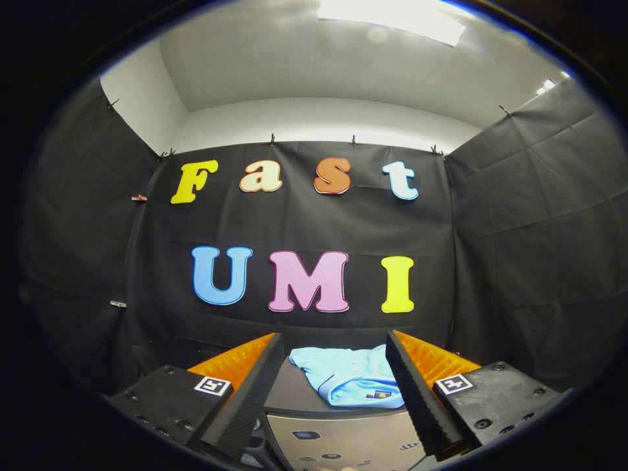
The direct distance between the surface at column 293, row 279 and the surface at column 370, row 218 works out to 493 mm.
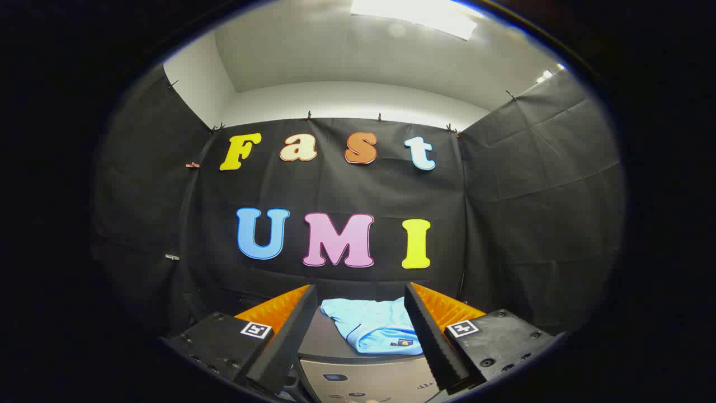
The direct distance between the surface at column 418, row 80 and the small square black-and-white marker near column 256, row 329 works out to 2760 mm.
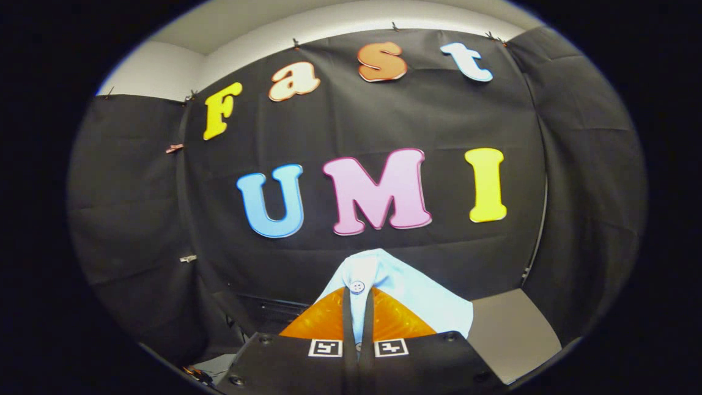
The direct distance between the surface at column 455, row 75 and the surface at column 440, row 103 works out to 186 mm.
